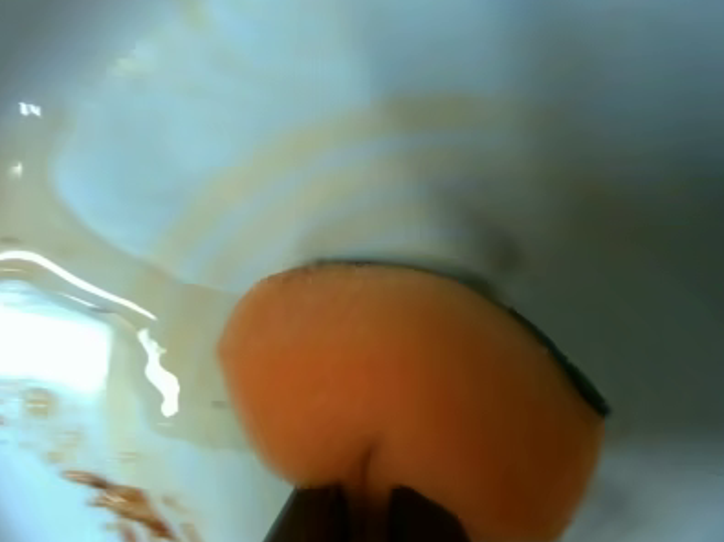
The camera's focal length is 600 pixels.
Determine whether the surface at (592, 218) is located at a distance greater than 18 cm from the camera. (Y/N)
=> N.
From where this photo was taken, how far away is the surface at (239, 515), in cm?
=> Around 10.8 cm.
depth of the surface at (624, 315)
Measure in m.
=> Around 0.096 m.
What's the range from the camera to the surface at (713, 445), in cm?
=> Around 10.6 cm.
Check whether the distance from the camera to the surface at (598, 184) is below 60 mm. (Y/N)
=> N.
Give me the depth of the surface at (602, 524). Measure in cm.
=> Around 11.0 cm.
